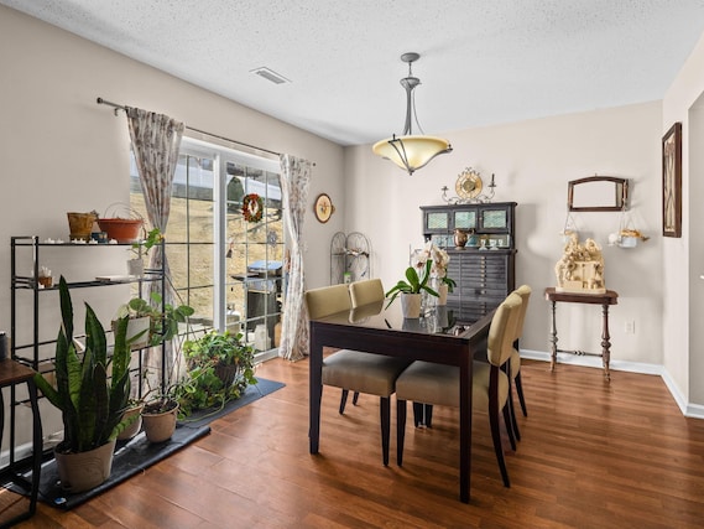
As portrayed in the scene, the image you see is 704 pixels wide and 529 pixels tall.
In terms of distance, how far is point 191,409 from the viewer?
310cm

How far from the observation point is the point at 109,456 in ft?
7.20

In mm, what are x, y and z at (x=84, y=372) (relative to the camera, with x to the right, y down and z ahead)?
(-1292, 521, 2077)

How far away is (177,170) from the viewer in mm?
3521

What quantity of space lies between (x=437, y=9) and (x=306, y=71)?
1.19 meters

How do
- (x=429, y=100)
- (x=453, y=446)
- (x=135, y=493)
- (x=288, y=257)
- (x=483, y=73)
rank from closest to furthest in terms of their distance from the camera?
(x=135, y=493) → (x=453, y=446) → (x=483, y=73) → (x=429, y=100) → (x=288, y=257)

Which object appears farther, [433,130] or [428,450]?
[433,130]

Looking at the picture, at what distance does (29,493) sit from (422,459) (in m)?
2.01

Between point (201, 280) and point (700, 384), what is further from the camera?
point (201, 280)

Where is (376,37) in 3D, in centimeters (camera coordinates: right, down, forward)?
(16, -144, 265)

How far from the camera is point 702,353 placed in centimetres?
285

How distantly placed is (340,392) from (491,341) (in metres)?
1.74

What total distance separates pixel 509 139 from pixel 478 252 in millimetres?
1281

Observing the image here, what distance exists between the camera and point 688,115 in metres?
2.85

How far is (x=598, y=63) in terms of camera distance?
3022 mm

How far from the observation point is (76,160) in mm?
2722

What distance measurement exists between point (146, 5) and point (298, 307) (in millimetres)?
2962

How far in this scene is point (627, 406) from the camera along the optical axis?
10.1 feet

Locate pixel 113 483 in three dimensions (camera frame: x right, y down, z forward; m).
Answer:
(-1.21, 1.11, 2.17)

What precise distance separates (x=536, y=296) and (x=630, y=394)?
1301 mm

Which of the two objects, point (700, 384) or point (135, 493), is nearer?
point (135, 493)

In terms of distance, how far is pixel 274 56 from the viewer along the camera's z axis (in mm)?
2954

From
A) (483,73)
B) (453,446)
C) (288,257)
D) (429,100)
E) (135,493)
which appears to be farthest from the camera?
(288,257)
